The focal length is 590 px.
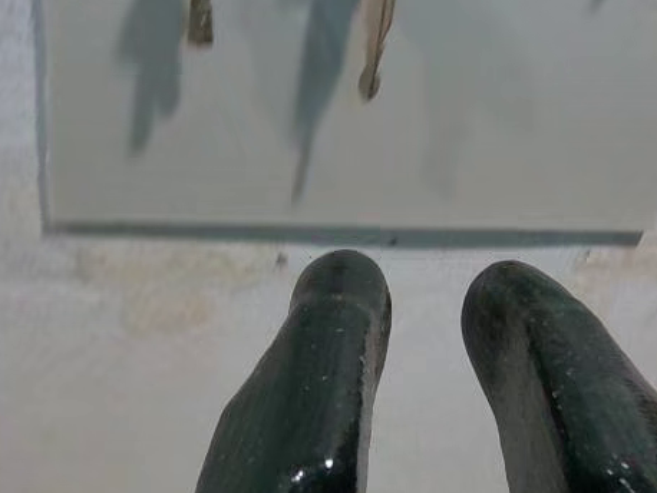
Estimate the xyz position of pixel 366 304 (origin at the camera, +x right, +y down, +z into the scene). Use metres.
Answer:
(0.006, 0.008, 0.084)

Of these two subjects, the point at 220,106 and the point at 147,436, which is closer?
the point at 220,106

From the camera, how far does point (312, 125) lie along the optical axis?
9.39 inches

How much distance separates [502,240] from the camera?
0.948 feet

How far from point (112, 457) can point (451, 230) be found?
0.202m

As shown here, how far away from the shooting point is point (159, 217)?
0.807ft

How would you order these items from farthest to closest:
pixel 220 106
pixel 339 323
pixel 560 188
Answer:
pixel 560 188, pixel 220 106, pixel 339 323

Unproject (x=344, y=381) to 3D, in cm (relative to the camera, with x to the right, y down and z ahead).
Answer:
(0.2, 1.5, 6.6)

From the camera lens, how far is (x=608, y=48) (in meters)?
0.251

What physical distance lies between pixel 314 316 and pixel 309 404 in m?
0.015

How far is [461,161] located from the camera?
0.854ft

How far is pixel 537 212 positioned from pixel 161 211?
6.98 inches

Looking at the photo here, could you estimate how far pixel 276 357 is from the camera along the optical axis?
0.071m

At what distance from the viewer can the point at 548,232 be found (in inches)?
11.54

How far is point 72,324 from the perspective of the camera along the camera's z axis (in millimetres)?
262

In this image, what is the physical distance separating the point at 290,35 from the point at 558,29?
0.384 ft

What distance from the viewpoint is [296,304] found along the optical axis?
0.084 m

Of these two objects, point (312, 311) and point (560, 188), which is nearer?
point (312, 311)

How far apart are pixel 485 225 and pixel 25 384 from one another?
0.223 meters

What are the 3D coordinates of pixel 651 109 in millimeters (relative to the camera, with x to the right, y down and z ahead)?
(160, -68, 272)

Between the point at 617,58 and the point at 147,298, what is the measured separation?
0.240m

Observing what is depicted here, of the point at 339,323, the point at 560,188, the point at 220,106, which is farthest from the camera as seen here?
the point at 560,188
